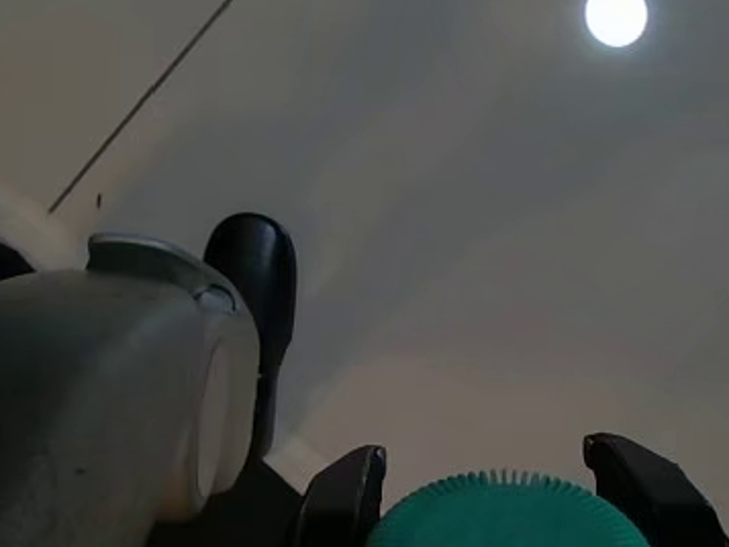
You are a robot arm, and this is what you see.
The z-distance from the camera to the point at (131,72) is 610mm.
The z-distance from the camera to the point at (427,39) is 594mm.
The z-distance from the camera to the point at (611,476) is 96mm.
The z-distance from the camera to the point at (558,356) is 609mm.
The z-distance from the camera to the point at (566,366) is 609mm.
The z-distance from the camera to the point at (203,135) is 611mm.
